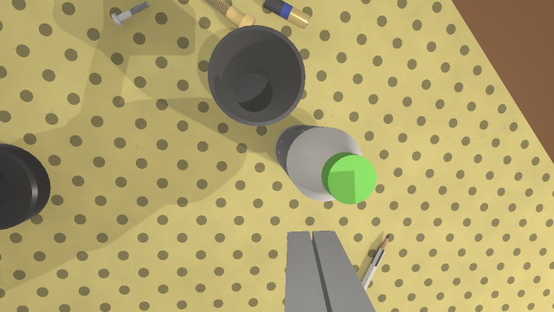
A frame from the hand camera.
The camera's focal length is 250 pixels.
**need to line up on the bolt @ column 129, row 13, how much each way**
left: 160 mm; up: 82 mm

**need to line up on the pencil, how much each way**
right: 119 mm; down: 211 mm

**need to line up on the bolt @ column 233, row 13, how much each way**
left: 55 mm; up: 83 mm

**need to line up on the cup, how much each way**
left: 32 mm; up: 21 mm

